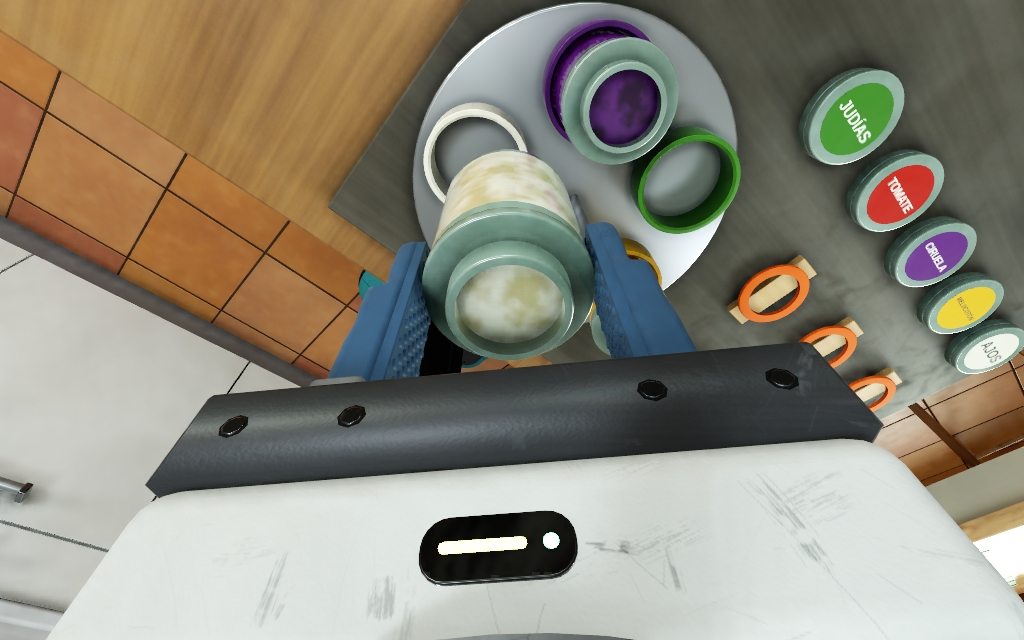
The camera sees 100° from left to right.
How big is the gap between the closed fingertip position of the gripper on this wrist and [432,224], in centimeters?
17.7

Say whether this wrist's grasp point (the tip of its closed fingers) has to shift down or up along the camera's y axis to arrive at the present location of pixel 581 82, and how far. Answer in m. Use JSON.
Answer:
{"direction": "up", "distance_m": 0.090}

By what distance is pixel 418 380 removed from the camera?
79 millimetres

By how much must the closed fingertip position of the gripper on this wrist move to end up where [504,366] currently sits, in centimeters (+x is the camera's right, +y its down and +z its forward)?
(-2.7, 20.1, 149.1)

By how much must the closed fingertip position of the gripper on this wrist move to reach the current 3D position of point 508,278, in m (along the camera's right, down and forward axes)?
(0.000, 0.011, -0.029)

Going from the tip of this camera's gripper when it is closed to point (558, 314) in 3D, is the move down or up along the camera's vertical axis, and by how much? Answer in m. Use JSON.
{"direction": "down", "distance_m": 0.022}

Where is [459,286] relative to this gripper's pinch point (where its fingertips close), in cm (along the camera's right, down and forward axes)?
(-1.4, 1.4, -3.4)

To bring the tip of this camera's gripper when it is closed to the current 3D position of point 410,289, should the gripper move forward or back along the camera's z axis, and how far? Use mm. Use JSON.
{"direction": "back", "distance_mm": 31}

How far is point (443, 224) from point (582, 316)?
2.19 inches

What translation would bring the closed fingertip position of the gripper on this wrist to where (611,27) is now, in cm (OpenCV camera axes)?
(5.5, -13.5, 7.3)

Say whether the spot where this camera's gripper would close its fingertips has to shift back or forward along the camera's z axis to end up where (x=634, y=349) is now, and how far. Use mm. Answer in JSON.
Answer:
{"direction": "back", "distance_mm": 63}

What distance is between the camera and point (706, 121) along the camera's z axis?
0.285 meters

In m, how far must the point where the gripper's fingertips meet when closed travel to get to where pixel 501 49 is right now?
0.168

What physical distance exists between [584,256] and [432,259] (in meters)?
0.047

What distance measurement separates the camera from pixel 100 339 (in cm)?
118.9

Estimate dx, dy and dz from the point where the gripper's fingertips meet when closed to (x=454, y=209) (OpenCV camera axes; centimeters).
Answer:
(-1.8, -1.3, -1.8)

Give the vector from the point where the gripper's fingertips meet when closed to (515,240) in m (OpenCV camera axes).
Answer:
(0.002, 0.000, -0.032)

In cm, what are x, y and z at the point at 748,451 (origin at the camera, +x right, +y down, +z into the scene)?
(3.3, 1.8, 6.0)

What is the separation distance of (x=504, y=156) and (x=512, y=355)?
0.265ft

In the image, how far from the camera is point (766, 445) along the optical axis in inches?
2.44
